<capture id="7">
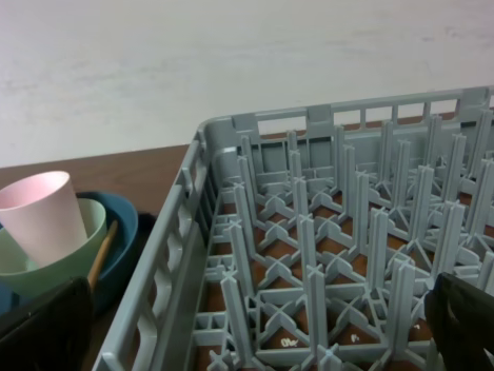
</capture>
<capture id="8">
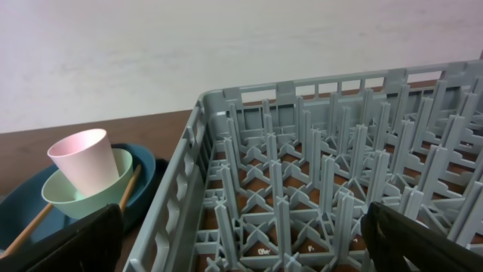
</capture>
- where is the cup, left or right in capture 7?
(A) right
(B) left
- B
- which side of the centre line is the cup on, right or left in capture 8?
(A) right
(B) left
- B
